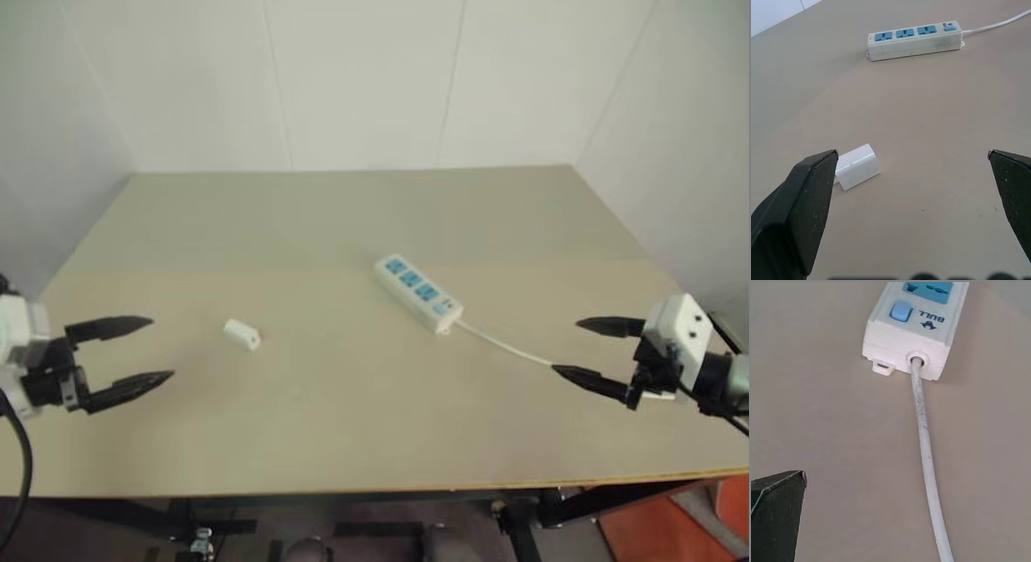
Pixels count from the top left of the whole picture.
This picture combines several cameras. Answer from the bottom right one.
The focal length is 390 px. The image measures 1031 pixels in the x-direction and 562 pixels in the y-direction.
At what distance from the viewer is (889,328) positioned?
0.256m

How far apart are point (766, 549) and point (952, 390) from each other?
242 millimetres

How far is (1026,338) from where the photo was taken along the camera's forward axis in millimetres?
353

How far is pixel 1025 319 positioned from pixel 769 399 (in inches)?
9.74

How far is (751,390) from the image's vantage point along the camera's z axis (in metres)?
0.266

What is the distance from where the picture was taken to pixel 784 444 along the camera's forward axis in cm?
24.5

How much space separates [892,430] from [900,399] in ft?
0.102

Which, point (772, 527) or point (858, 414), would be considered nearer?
point (772, 527)

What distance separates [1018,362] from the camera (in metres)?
0.331

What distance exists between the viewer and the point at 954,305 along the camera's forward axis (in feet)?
0.930

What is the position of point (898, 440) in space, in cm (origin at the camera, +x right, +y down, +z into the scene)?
(0.5, 1.3, 26.7)

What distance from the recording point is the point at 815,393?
0.909 feet

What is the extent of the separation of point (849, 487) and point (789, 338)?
0.453 ft

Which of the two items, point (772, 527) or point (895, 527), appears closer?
point (772, 527)

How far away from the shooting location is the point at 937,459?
263 millimetres

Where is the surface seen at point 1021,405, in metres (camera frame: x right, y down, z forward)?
(0.103, -0.013, 0.304)

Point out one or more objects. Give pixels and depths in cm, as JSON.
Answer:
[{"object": "strip", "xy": [925, 284], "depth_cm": 29.0}]
